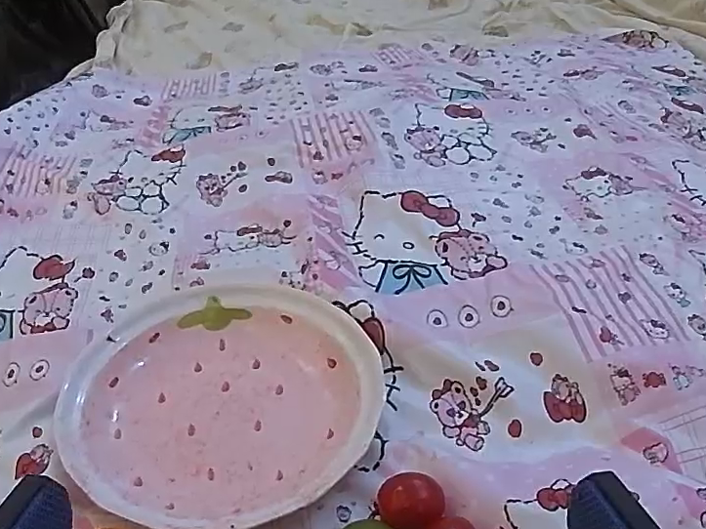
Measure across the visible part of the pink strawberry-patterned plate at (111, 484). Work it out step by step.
True span ≈ 19.8 cm
Opposite edges: (63, 463), (377, 353)
Apparent span = √((377 − 63)² + (463 − 353)²) = 333 px
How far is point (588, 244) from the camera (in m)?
0.431
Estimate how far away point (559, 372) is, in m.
0.347
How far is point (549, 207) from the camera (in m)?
0.480
